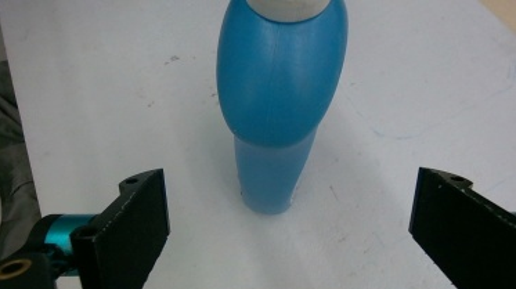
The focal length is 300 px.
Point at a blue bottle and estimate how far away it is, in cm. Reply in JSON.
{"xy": [282, 42], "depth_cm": 10.3}
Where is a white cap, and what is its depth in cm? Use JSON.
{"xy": [275, 14], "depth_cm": 9.9}
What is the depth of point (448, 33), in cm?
32.1
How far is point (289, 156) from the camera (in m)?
0.14
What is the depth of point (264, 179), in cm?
17.4
